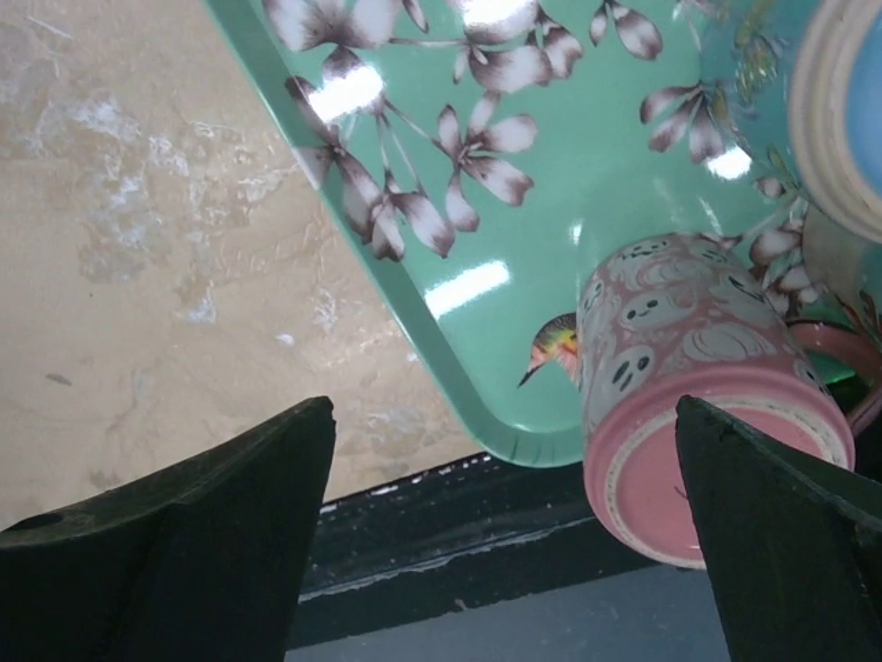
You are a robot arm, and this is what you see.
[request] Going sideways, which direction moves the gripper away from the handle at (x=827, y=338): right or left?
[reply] left
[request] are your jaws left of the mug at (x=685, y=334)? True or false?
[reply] true
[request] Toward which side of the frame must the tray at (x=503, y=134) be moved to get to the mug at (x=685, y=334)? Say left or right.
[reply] right
